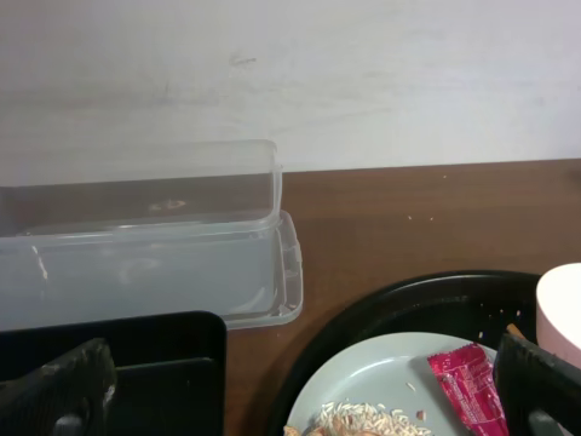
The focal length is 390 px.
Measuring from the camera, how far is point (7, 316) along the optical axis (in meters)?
0.357

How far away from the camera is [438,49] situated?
0.549 m

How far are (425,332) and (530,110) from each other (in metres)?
0.462

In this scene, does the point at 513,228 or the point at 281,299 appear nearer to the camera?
the point at 281,299

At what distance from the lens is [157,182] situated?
53.9 centimetres

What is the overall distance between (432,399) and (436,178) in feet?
1.294

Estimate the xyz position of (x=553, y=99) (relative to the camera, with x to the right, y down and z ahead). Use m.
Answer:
(0.408, -0.183, 0.587)

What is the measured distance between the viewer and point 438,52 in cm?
55.1

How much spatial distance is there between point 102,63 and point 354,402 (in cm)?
53.1

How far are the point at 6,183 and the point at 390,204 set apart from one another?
0.504 m

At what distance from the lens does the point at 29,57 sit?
53.7 cm

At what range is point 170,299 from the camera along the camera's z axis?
1.201ft

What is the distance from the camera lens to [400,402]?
0.262 meters

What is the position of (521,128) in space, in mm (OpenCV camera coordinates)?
(368, -142, 608)

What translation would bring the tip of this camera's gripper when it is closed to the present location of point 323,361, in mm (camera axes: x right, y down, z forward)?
(22, 73, 197)

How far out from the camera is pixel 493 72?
0.566m

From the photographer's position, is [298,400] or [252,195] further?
[252,195]

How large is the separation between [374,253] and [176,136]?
353 mm

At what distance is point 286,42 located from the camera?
1.775ft

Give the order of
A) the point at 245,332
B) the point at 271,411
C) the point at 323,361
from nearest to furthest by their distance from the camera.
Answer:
the point at 271,411 < the point at 323,361 < the point at 245,332

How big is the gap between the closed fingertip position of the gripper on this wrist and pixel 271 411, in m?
0.177

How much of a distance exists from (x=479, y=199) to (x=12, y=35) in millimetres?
657

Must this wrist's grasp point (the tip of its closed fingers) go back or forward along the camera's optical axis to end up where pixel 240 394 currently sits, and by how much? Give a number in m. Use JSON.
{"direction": "forward", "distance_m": 0.187}

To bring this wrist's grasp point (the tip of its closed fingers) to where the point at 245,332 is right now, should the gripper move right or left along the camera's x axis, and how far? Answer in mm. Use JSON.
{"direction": "left", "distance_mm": 41}

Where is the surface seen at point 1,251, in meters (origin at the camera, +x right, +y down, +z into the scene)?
(-0.232, 0.027, 0.323)

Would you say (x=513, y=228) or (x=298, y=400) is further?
(x=513, y=228)

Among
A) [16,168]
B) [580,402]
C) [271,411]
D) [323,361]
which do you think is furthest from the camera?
[16,168]
